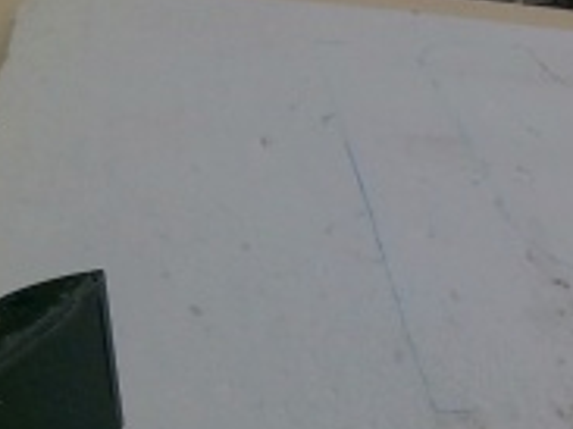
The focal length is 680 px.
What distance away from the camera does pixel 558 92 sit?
33.4 centimetres

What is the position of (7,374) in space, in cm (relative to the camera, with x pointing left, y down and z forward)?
(2.6, 1.5, 6.6)

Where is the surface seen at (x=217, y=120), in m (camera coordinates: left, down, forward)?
(0.026, -0.037, 0.277)

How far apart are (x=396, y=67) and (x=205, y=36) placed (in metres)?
0.09

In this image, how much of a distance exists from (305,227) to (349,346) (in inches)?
2.08

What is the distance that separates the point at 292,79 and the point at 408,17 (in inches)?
4.22

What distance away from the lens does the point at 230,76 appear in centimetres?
30.5

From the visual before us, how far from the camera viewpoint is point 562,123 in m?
0.31

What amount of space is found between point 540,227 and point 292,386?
122 mm

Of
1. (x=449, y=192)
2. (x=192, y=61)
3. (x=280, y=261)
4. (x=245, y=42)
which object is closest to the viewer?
(x=280, y=261)

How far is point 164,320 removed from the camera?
19.6cm

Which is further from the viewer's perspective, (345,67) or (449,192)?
(345,67)

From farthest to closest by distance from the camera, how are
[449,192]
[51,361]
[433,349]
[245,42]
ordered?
[245,42]
[449,192]
[433,349]
[51,361]

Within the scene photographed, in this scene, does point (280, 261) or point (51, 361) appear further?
point (280, 261)

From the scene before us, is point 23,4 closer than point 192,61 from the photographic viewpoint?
No

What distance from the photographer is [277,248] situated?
223 mm

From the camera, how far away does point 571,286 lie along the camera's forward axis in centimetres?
22.4

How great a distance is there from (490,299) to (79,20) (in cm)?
22.6

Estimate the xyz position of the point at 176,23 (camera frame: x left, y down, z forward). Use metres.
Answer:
(0.050, -0.090, 0.337)

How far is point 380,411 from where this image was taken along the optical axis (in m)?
0.18

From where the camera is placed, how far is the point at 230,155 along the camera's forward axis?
10.27 inches

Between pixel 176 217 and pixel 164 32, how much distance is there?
12.9 centimetres

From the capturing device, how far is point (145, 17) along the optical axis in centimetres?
33.8
